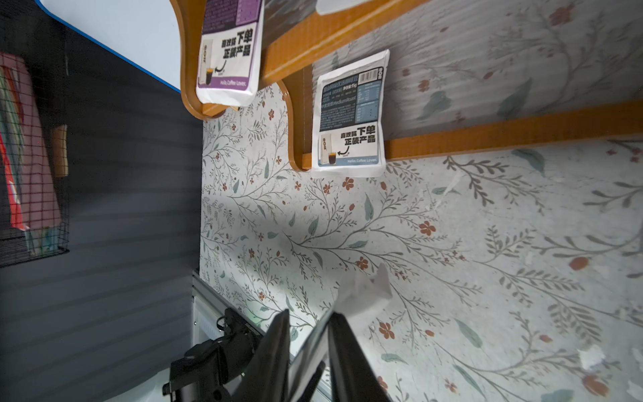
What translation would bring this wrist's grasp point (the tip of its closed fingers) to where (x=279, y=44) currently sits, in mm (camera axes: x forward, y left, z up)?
(43, 20, 138)

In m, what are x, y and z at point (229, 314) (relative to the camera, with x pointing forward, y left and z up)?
(0.483, 0.176, -0.235)

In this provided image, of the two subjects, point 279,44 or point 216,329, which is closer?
point 279,44

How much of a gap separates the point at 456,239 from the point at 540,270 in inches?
2.31

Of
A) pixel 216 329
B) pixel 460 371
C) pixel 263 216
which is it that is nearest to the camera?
pixel 460 371

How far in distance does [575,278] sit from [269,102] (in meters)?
0.419

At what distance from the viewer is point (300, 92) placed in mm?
305

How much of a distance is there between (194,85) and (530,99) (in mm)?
286

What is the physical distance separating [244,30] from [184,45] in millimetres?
85

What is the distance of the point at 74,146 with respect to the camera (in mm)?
440

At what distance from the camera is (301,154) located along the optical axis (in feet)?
1.023

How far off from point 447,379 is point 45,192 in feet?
1.902

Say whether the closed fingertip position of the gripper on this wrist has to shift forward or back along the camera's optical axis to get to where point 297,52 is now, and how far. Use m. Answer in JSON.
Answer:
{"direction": "forward", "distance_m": 0.033}

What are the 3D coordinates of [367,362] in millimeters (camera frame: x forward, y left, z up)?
(70, -17, -48)

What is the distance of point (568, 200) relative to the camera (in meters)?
0.168

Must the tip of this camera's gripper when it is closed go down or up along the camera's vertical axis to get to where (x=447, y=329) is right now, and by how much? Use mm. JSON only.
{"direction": "down", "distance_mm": 70}

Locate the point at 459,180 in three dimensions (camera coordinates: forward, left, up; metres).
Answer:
(0.213, -0.141, 0.015)

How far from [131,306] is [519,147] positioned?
2.445ft

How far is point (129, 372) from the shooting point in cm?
54.7

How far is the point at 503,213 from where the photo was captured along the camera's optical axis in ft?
0.631

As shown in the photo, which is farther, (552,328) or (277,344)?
(552,328)

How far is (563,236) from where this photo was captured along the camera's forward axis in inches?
6.67

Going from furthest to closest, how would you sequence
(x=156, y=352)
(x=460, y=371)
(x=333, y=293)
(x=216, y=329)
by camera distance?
(x=156, y=352), (x=216, y=329), (x=333, y=293), (x=460, y=371)

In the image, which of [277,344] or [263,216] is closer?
[277,344]

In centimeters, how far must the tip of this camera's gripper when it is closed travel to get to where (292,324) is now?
30.8

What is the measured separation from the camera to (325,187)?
12.63 inches

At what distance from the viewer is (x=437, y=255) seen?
0.225m
